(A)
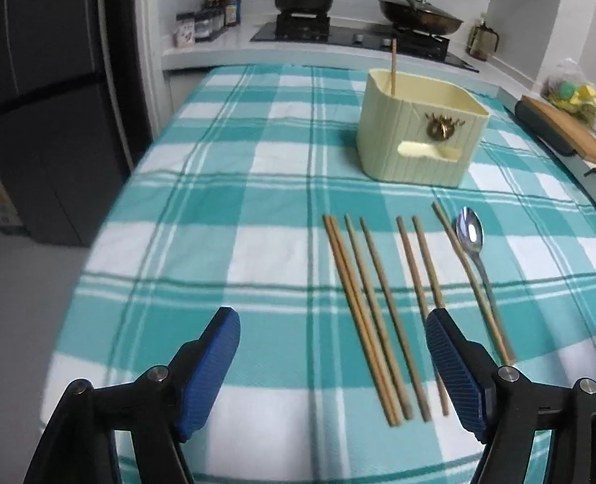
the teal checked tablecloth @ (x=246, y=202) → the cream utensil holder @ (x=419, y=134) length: 22.8 cm
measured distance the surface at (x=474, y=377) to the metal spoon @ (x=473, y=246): 29.5 cm
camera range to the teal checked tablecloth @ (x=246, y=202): 35.6 cm
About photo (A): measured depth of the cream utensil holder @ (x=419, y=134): 33.6 cm
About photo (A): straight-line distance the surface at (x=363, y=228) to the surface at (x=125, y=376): 28.5 cm
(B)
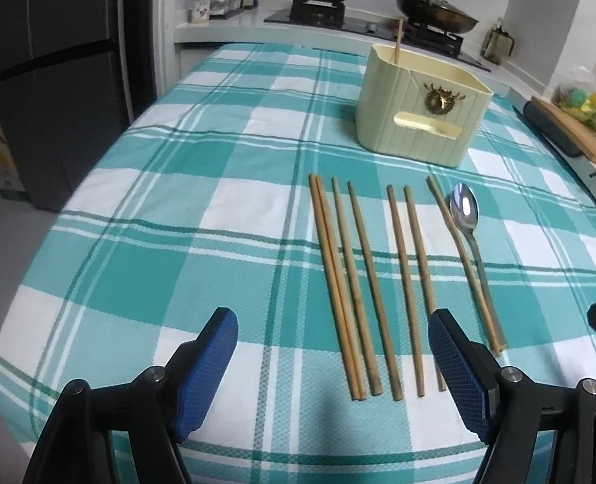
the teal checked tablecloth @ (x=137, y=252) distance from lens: 24.0 cm
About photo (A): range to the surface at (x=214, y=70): 68.9 cm
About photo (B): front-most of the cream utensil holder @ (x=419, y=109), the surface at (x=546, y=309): the surface at (x=546, y=309)
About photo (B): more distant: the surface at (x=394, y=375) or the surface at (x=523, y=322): the surface at (x=523, y=322)
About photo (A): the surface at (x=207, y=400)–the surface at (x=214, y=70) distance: 81.1 cm
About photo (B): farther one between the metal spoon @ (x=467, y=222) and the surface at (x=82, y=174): the surface at (x=82, y=174)
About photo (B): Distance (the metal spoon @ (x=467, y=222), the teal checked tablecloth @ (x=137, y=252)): 32.9 cm
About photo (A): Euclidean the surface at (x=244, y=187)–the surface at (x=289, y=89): 35.3 cm
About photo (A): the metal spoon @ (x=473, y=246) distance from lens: 31.0 cm
